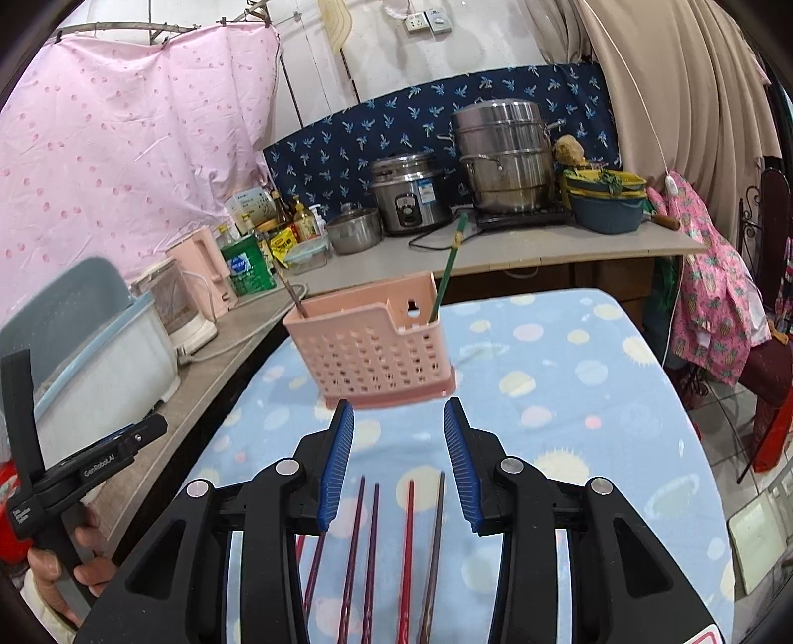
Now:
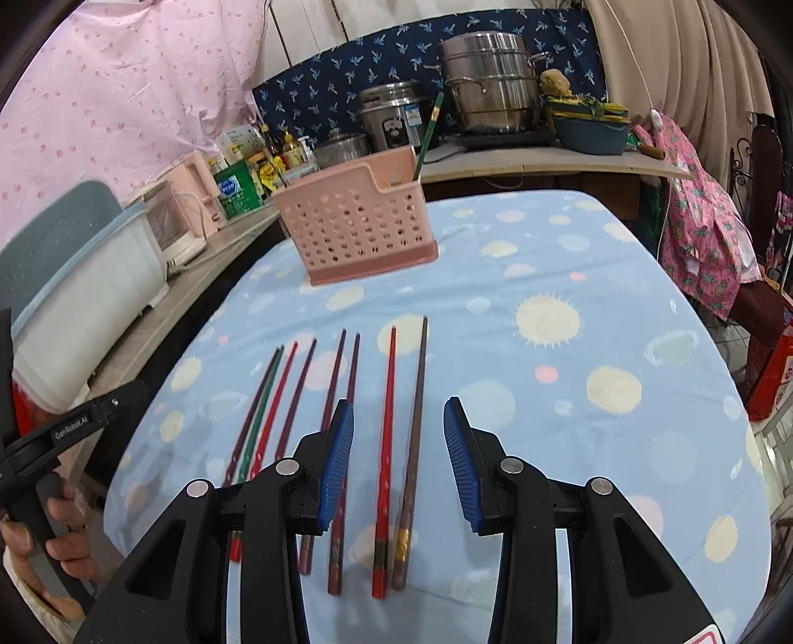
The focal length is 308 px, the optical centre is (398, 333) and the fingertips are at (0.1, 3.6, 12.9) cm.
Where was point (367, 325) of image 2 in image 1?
[386, 473]
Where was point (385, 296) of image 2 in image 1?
[403, 442]
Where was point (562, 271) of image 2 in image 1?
[578, 417]
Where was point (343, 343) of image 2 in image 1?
[362, 490]
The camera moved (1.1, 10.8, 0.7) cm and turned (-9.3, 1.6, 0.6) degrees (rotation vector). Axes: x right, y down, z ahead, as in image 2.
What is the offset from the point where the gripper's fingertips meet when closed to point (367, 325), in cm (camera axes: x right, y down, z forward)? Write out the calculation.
Same point in image 1: (386, 473)
Lens distortion: too large to triangulate
Depth by eye: about 32.2 cm
Right of the camera = (x - centre x) * depth / focal length = (367 - 398) * 32.2 / 308 = -3.2 cm
Down from the camera = (y - centre y) * depth / focal length = (325 - 333) * 32.2 / 308 = -0.8 cm
From the fingertips = (right, down, depth) - fingertips = (-3.2, -0.8, 32.2) - (0.1, 3.6, 12.9) = (-3.3, -4.4, 19.3) cm
Between the fingers? no
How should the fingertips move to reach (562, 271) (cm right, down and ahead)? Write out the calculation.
Same point in image 1: (578, 417)
Lens distortion: too large to triangulate
Depth by eye: about 29.9 cm
Right of the camera: about 17.9 cm
Down from the camera: about -6.7 cm
From the fingertips = (right, down, depth) - fingertips = (17.9, -6.7, 29.9) - (0.1, 3.6, 12.9) = (17.8, -10.3, 17.0) cm
Between the fingers? no
